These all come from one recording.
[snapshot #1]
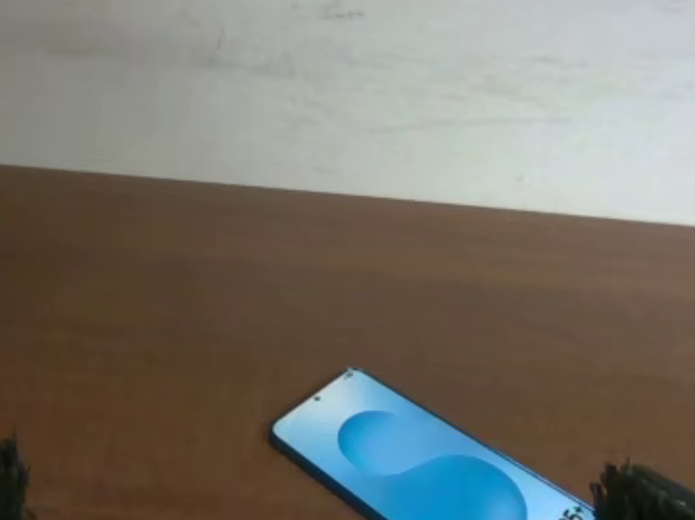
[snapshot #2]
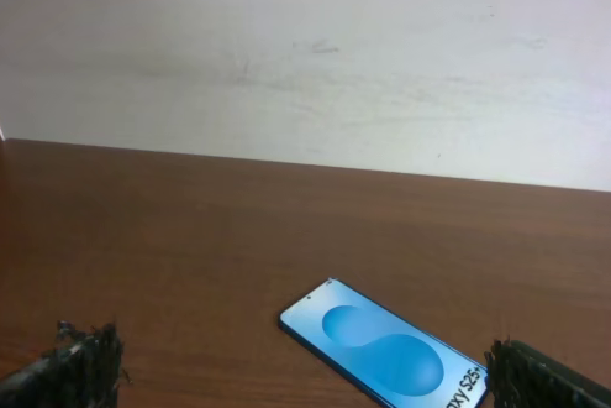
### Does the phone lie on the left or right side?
Right

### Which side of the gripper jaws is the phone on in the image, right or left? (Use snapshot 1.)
Right

